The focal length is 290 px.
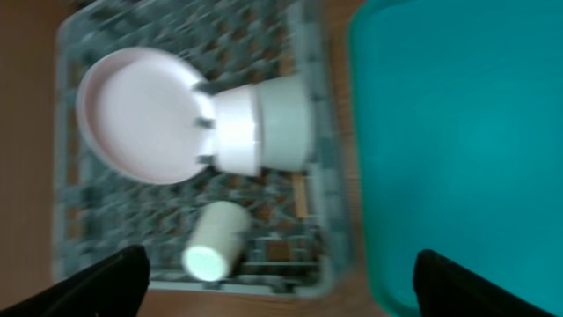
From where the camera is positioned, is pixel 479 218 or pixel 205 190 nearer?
pixel 479 218

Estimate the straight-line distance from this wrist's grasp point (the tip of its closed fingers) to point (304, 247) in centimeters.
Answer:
31.3

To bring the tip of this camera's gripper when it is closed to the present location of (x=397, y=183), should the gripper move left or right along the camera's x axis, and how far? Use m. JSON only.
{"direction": "right", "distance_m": 0.145}

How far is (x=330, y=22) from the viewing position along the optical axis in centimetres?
42.0

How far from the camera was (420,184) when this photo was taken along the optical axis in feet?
1.139

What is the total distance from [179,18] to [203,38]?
2.41 inches

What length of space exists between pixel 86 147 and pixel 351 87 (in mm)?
497

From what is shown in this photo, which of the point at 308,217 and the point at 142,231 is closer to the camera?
the point at 308,217

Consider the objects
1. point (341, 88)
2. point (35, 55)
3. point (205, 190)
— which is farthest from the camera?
point (35, 55)

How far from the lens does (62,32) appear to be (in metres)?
0.547

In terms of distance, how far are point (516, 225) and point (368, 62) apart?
0.847 ft

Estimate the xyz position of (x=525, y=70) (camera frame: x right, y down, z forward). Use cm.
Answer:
(26.9, -9.9, 31.3)

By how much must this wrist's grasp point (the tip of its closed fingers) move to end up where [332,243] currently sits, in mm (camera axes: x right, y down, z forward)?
(58, 63, 233)

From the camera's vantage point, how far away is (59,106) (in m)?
0.527

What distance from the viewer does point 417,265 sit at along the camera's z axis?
94mm

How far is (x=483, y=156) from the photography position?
32.2 centimetres

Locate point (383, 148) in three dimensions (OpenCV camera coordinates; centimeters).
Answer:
(13.0, -1.4, 37.0)

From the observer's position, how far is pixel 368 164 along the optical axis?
374 mm

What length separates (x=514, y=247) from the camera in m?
0.303

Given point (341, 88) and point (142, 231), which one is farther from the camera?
point (142, 231)

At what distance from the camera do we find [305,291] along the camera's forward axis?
0.300 metres

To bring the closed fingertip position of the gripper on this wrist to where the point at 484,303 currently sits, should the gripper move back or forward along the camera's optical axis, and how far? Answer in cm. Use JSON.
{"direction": "back", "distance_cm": 3.1}

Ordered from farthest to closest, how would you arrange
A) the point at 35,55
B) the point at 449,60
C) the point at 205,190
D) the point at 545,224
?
the point at 35,55 → the point at 205,190 → the point at 449,60 → the point at 545,224

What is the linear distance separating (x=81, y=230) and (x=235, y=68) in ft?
1.344

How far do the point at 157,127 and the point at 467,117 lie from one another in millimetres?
404

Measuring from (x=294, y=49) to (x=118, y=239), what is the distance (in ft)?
1.486

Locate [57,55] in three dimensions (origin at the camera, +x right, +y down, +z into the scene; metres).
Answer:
(-0.459, -0.213, 0.577)
